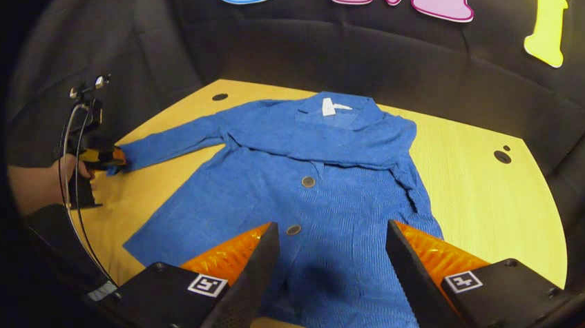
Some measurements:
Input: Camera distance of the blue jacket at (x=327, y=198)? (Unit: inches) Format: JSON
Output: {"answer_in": 13.4}
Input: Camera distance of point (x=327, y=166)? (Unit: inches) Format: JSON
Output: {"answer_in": 15.7}
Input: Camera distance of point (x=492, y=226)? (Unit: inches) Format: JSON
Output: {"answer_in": 9.9}
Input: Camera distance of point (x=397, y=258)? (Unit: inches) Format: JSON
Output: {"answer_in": 4.5}
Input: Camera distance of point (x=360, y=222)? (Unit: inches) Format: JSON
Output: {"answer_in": 11.9}
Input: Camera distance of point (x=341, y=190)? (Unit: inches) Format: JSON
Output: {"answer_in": 13.9}
